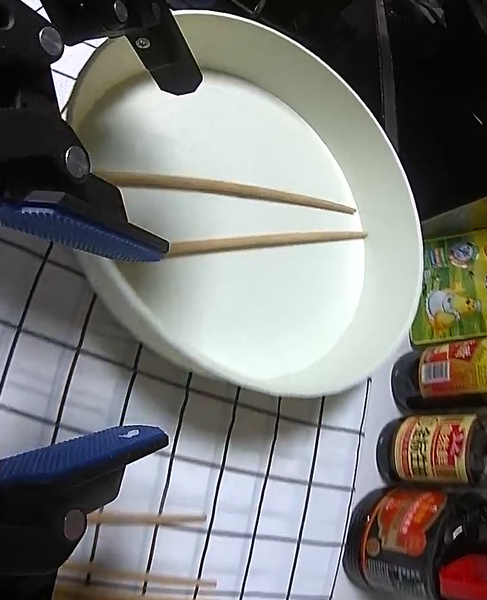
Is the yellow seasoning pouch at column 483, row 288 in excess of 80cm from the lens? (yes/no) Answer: no
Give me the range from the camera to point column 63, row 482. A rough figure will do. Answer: I'd estimate 7cm.
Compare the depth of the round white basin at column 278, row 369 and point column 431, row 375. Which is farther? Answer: I think point column 431, row 375.
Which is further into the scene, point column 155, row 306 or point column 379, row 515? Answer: I think point column 379, row 515.
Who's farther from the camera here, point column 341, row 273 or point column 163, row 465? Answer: It's point column 341, row 273.
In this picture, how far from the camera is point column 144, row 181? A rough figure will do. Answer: Close to 26cm.
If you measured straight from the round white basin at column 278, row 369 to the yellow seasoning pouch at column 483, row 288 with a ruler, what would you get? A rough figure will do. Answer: Straight line: 26cm.
